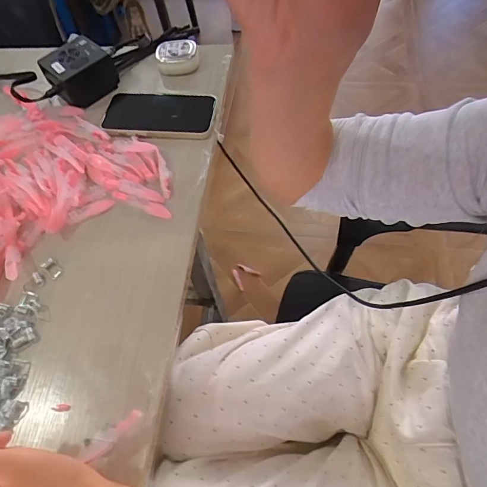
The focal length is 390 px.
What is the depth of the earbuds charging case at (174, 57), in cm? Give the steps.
Endpoints: (155, 57), (199, 57)
Actual span ≈ 6.3 cm
Apparent span = 199 − 155 = 44 px
Depth = focal length × actual span ÷ apparent span = 390 × 6.3 ÷ 44 = 55.8 cm
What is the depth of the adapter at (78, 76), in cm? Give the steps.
Endpoints: (52, 86), (107, 52)
Actual span ≈ 8.9 cm
Apparent span = √((107 − 52)² + (86 − 52)²) = 65 px
Depth = focal length × actual span ÷ apparent span = 390 × 8.9 ÷ 65 = 53.4 cm
